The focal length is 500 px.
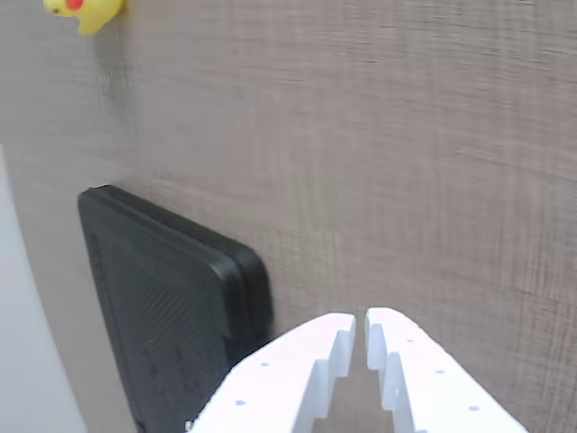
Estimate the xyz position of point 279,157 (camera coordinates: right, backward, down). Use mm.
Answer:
(-13, -137, -16)

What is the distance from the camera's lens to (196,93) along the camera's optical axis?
0.152 metres

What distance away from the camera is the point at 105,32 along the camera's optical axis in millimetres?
182

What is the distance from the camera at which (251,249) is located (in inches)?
6.20

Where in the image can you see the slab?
(171, 298)

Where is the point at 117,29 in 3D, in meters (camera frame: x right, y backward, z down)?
(-0.085, -0.174, -0.076)

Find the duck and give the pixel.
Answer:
[86, 12]

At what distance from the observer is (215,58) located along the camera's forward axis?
0.141 metres

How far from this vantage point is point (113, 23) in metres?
0.175

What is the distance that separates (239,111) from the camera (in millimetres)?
142

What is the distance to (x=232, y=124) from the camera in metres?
0.146

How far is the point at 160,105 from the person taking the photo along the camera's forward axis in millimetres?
167
